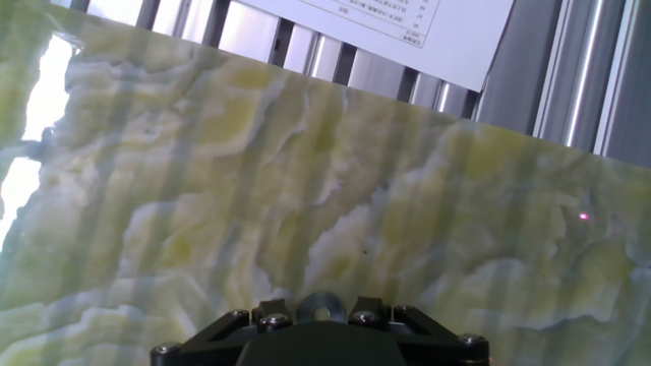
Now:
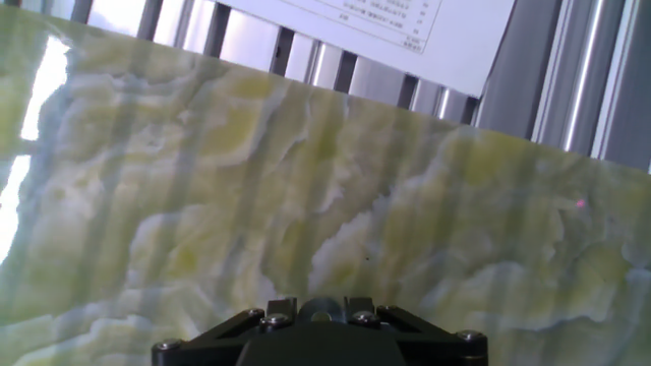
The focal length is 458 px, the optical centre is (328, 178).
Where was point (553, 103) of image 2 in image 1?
[555, 98]
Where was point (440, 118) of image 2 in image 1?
[440, 112]
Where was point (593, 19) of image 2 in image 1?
[594, 16]
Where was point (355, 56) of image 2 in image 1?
[354, 49]
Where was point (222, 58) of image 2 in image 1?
[220, 48]
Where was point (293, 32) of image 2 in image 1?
[292, 23]
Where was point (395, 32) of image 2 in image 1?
[394, 25]
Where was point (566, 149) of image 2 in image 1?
[567, 146]
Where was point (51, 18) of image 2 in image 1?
[50, 6]
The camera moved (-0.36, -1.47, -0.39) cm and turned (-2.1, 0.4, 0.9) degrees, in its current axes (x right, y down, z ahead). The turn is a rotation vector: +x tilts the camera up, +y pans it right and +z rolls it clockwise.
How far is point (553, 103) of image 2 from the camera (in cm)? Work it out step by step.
Match in image 1: (555, 98)
Lens distortion: small
Corrected for the turn = (555, 98) rotated by (2.1, -0.4, -0.9) degrees = (551, 77)
Shift in y = 77 - 103 = -26 px
Pixels from centre = 77 - 178 = -101 px
Depth = (focal length * move down - pixels from centre * move ahead) / shift = (458 * (-1.47) - (-101) * (-0.39)) / (-26) = (-673.26 - 39.39) / (-26) = -712.65 / (-26) = 27.4 cm
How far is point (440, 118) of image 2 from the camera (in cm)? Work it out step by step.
Match in image 1: (440, 112)
Lens distortion: small
Corrected for the turn = (440, 112) rotated by (2.1, -0.4, -0.9) degrees = (436, 93)
Shift in y = 93 - 118 = -25 px
Pixels from centre = 93 - 178 = -85 px
Depth = (focal length * move down - pixels from centre * move ahead) / shift = (458 * (-1.47) - (-85) * (-0.39)) / (-25) = (-673.26 - 33.15) / (-25) = -706.41 / (-25) = 28.3 cm
